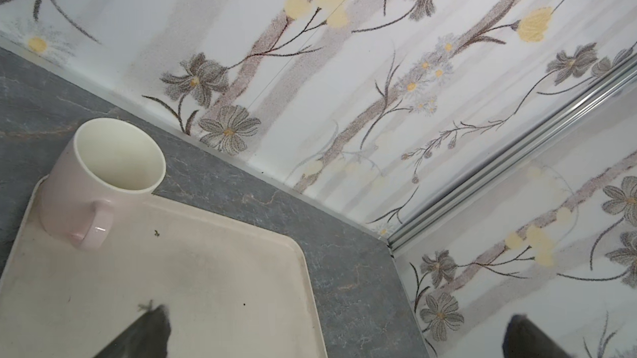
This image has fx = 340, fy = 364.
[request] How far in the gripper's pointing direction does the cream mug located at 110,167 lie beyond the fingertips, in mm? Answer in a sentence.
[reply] For the fingertips to be even with the cream mug located at 110,167, the arm must advance 230 millimetres.
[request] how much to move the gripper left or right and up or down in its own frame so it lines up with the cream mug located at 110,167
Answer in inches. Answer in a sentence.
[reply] In the end effector's frame, pointing the fingers straight at the cream mug located at 110,167 calls for a shift of 8.9 inches left and 3.7 inches down.
